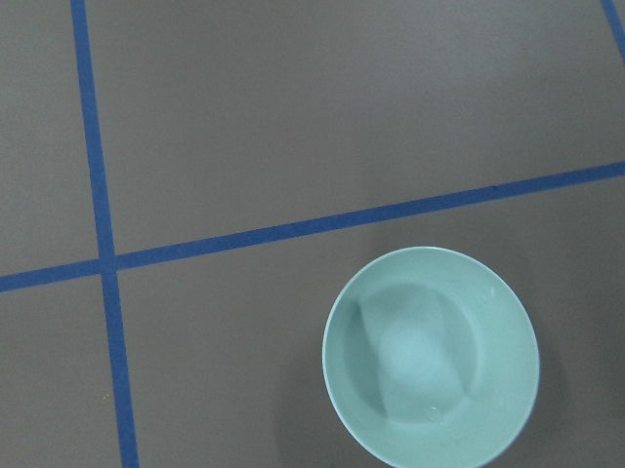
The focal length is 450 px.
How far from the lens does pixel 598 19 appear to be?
0.355 metres

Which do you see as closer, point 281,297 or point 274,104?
point 281,297

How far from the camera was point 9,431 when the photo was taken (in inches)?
10.89

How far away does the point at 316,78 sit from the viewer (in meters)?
0.331

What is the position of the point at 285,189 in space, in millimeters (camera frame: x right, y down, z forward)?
(-19, -32, 314)

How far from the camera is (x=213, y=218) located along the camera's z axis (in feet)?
1.009

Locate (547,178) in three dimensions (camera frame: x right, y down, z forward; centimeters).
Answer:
(16.9, -4.1, 32.6)

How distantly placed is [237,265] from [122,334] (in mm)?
85

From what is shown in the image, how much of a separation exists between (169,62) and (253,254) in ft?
0.504

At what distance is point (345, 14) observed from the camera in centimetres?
34.3

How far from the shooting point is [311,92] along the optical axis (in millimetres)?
329

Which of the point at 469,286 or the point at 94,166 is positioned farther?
the point at 94,166

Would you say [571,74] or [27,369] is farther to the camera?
[571,74]

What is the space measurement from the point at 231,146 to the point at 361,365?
0.566 feet

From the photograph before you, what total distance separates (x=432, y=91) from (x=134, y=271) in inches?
9.69

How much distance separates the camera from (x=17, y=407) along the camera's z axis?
279 mm

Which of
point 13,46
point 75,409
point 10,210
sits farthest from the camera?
point 13,46

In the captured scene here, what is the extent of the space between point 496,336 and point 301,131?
0.190 m

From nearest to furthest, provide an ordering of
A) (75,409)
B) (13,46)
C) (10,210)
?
(75,409), (10,210), (13,46)

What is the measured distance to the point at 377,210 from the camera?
315 mm

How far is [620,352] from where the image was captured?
30.5 centimetres

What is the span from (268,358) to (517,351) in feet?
0.506

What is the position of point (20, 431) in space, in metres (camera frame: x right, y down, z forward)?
(-0.180, 0.120, 0.277)
